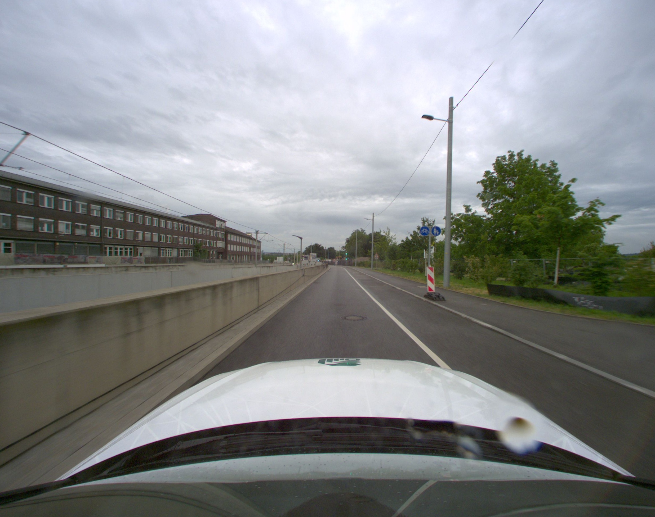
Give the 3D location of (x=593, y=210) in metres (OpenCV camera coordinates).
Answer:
(15.15, -2.71, 14.14)

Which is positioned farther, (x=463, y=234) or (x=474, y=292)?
(x=463, y=234)

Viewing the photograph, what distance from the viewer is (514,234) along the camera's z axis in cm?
3169

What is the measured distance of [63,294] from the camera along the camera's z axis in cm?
1127

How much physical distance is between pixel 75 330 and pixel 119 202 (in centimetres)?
7478

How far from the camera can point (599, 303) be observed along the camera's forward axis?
24.1ft

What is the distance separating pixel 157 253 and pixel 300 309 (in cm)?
7253

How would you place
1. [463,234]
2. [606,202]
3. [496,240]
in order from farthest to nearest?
[463,234], [496,240], [606,202]

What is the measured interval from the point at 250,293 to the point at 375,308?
3.78 metres

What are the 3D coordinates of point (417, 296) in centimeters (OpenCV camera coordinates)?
(376, 156, 1058)

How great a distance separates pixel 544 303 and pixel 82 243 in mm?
64485

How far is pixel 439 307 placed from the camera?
8.06 meters

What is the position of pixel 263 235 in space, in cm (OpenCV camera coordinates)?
(-1254, -436, 5109)

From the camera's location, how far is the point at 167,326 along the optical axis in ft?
11.5

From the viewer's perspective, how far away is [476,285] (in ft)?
47.6

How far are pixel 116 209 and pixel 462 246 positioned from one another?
216 ft

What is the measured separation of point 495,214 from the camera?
3277 centimetres

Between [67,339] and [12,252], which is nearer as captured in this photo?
[67,339]

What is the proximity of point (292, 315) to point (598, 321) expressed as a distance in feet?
24.3

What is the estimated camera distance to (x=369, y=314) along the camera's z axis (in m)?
7.05

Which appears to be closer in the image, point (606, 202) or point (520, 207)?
point (606, 202)

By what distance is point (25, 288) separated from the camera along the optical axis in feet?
32.6

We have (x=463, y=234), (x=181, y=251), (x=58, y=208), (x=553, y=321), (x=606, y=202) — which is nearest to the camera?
(x=553, y=321)
